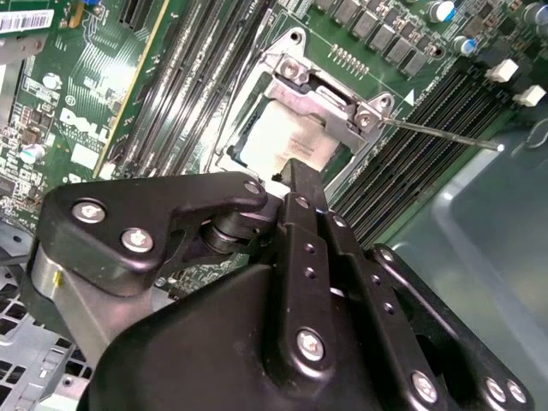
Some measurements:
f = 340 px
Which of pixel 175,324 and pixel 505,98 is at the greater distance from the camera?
pixel 505,98

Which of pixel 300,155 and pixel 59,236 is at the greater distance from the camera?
pixel 300,155

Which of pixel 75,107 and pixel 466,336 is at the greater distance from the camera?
pixel 75,107

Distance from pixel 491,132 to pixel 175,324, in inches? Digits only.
7.6

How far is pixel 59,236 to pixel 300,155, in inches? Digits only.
5.3

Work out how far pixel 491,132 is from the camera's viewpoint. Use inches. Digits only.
7.2

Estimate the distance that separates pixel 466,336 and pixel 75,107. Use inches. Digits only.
8.0

